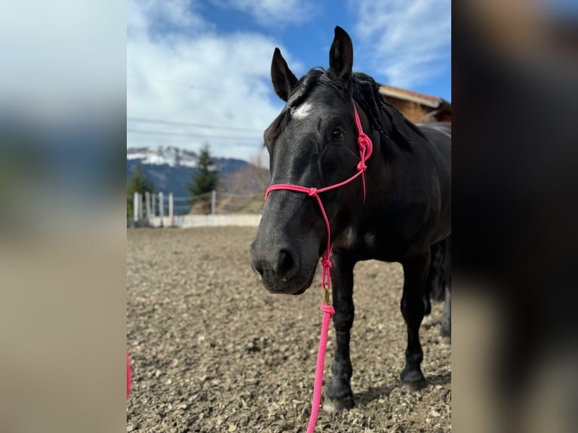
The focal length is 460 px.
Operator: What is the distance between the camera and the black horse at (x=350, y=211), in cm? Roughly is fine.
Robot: 197 cm
